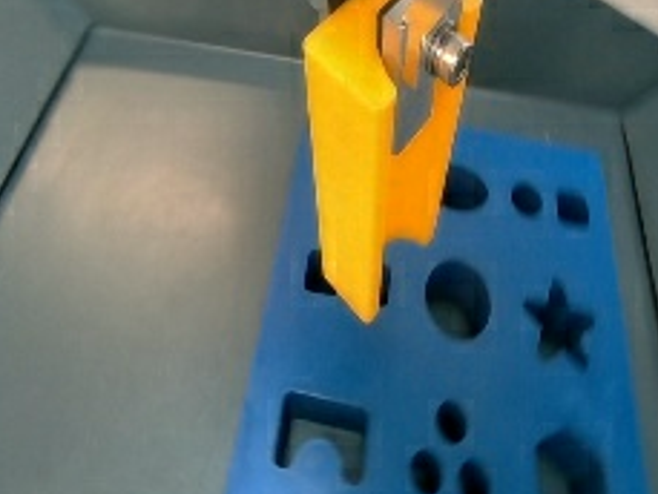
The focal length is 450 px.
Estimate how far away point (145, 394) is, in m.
0.31
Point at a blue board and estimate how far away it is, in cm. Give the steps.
Position in the image: (487, 409)
Endpoints: (260, 344), (624, 344)
Size in the image = 624 − 260 = 364 px
Real size ≈ 22.9 cm
Depth = focal length × real size / size in the image = 450 × 22.9 / 364 = 28.3 cm
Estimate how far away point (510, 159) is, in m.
0.34
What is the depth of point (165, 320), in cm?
33.3
